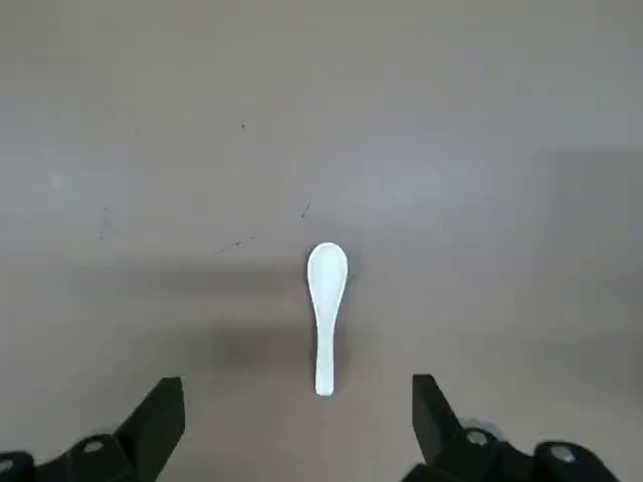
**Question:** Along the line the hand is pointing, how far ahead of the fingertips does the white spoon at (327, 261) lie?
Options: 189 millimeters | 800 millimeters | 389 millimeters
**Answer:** 189 millimeters

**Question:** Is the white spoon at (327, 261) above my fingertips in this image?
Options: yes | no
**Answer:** yes

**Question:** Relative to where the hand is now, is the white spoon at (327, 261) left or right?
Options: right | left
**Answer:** right

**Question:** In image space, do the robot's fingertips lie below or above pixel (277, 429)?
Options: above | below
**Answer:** above

